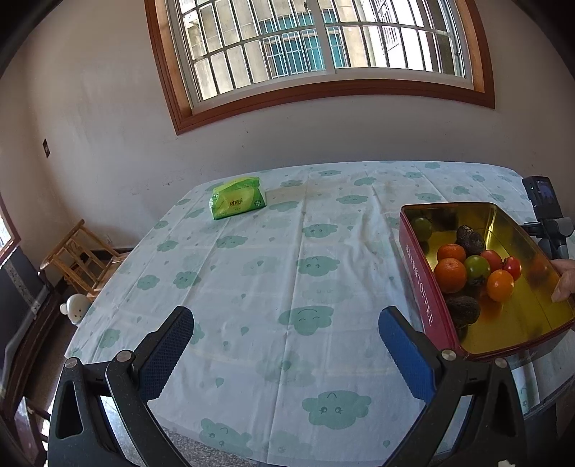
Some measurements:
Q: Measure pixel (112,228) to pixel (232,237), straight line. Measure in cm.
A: They're about 171.9 cm apart.
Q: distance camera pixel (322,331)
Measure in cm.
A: It's about 25.0 cm away.
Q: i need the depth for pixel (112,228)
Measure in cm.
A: I'd estimate 147.0 cm.
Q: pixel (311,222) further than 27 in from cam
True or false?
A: False.
